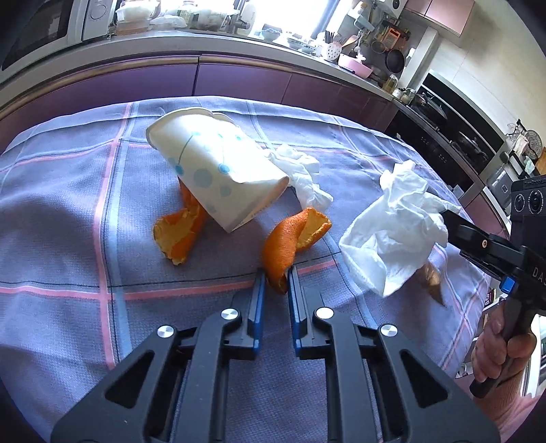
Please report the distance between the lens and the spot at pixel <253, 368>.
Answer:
9.4 centimetres
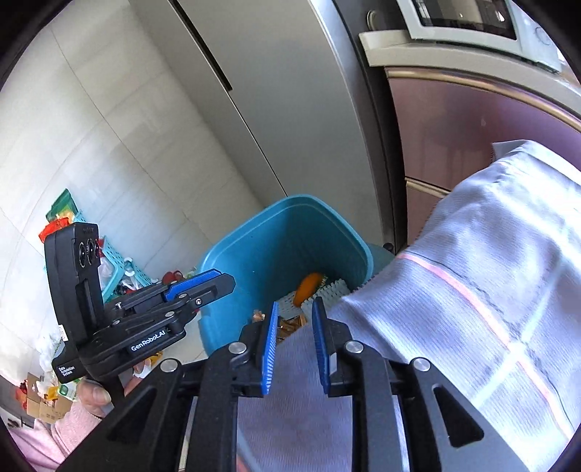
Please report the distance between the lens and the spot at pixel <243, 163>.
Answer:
111.0 centimetres
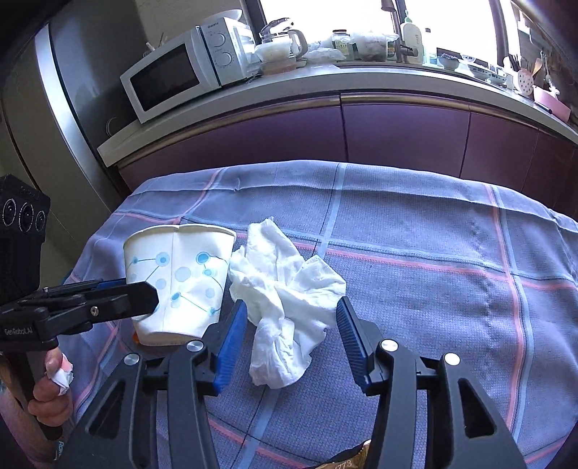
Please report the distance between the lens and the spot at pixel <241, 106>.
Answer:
41.0 centimetres
